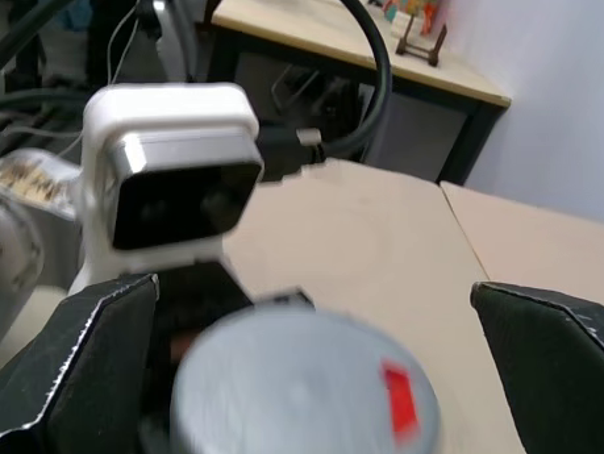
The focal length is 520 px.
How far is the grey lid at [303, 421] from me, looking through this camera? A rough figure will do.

9 centimeters

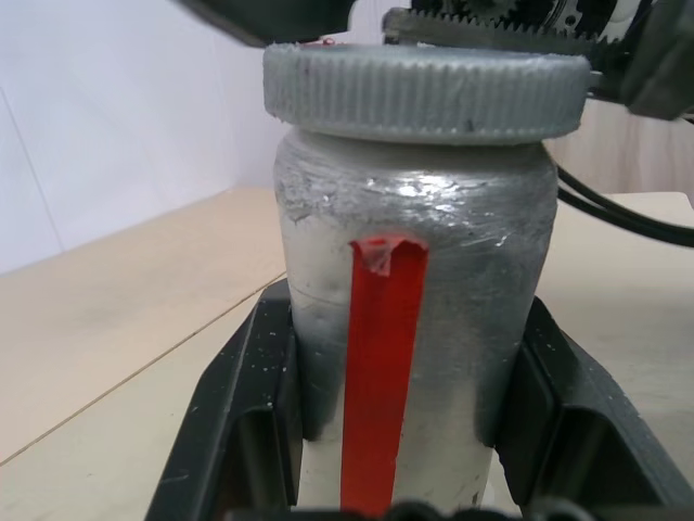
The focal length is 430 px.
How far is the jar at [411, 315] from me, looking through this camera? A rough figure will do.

6 centimeters

